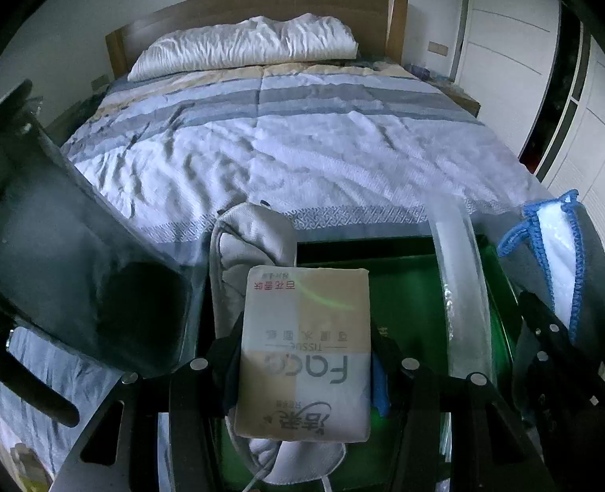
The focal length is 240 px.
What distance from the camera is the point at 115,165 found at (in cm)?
39.9

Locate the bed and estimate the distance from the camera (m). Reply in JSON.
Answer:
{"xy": [301, 146], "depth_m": 0.377}

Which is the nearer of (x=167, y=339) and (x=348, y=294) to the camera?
(x=348, y=294)

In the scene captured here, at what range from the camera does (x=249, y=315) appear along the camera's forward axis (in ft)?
0.293

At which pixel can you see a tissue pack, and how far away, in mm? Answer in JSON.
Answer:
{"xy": [305, 352], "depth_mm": 81}

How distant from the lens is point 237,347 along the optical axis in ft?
0.272

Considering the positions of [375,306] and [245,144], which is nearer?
[375,306]

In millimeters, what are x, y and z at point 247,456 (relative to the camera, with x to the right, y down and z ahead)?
(-41, 152, 125)

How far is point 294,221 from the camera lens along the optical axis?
283 millimetres

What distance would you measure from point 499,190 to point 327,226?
343 millimetres

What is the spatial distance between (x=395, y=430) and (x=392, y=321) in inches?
3.94

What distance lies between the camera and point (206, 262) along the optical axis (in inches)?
9.53

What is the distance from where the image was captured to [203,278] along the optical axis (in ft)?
0.766

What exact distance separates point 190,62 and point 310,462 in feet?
4.126

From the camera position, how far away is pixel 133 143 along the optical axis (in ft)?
1.495

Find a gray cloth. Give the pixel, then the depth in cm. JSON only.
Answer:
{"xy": [253, 241], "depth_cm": 21.0}

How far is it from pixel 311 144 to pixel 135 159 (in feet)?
1.175

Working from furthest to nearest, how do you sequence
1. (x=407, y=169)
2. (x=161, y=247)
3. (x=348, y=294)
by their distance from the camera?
(x=407, y=169) → (x=161, y=247) → (x=348, y=294)

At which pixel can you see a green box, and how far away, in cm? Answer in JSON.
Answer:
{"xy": [412, 297], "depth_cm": 22.0}

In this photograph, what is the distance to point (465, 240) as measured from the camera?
20.4cm

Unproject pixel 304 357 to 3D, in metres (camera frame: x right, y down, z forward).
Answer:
(0.001, 0.039, 0.081)

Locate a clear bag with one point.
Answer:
(463, 297)
